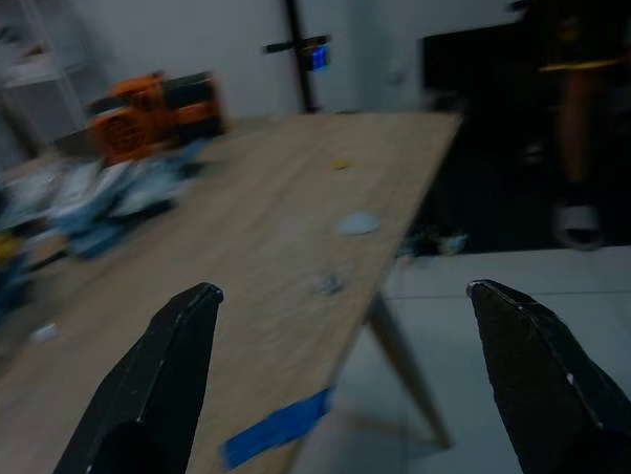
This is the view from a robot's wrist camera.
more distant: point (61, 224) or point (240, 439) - point (61, 224)
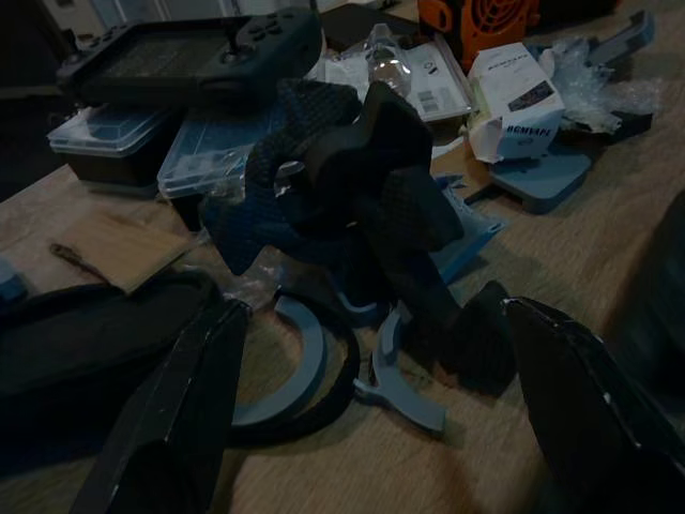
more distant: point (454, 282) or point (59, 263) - point (59, 263)
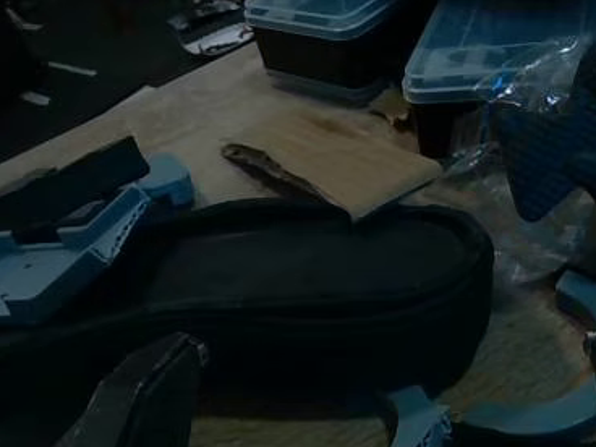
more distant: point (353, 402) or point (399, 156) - point (399, 156)
